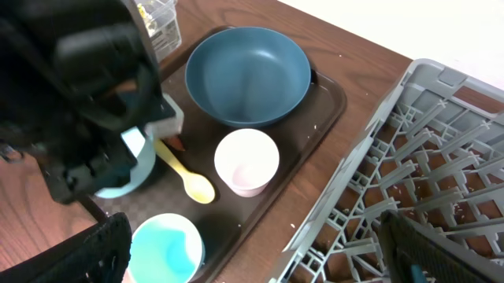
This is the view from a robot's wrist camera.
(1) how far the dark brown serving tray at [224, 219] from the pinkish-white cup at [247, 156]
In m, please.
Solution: 0.093 meters.
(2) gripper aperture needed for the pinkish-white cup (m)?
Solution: 0.076 meters.
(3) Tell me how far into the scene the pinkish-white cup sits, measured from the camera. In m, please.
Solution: 0.348 meters.
